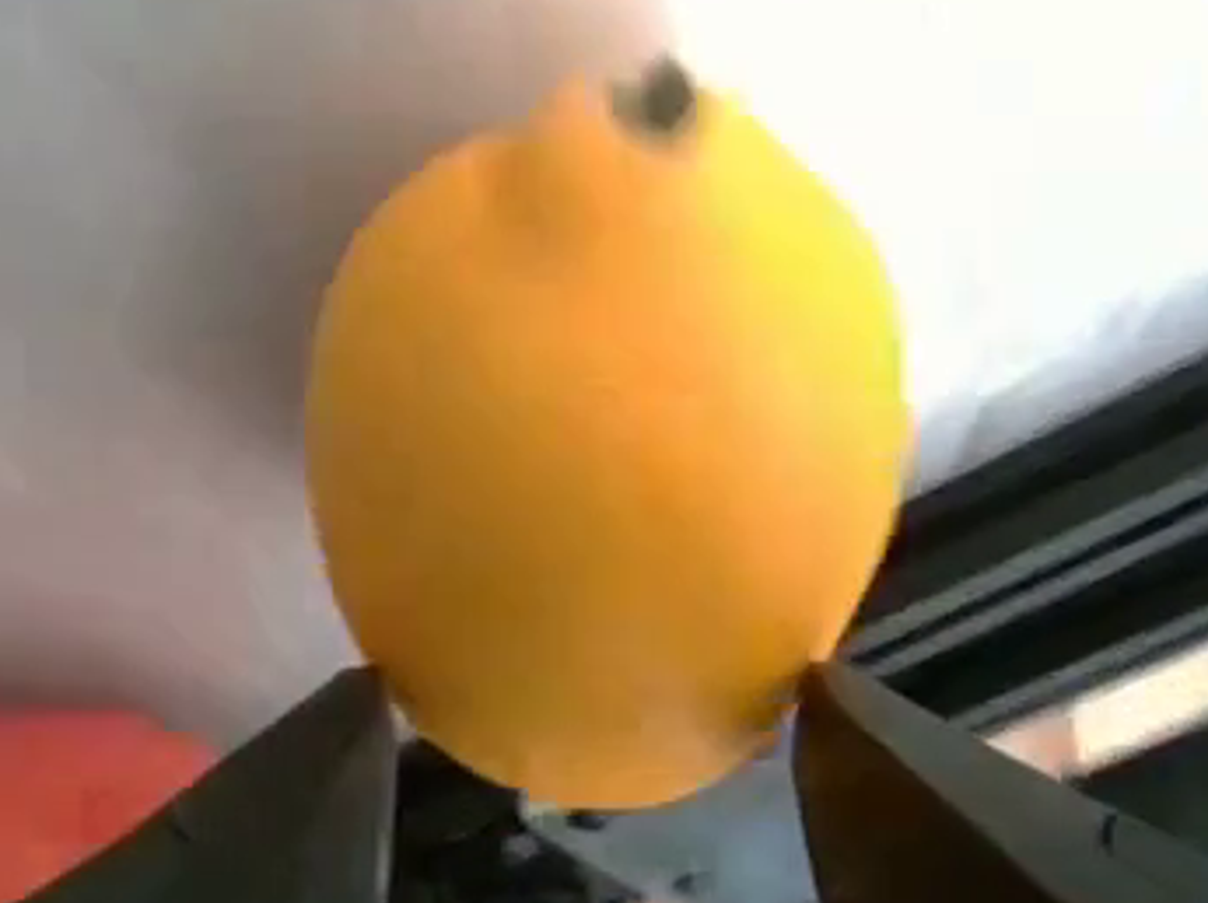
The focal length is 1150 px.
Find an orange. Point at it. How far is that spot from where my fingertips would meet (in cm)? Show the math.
Where the fingertips would meet: pixel (589, 723), depth ≈ 10.9 cm
Orange: pixel (607, 414), depth ≈ 8.9 cm
Forward = object depth - fingertip depth = 8.9 - 10.9 = -2.0 cm
Right of the fingertips ≈ -0.1 cm
Down from the fingertips ≈ -2.7 cm
Straight-line distance = sqrt(forward^2 + right^2 + down^2) = sqrt((-2.0)^2 + (-0.1)^2 + (-2.7)^2) = 3.4 cm
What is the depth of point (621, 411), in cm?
8.9
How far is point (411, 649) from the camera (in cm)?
10.4
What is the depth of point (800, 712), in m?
0.102
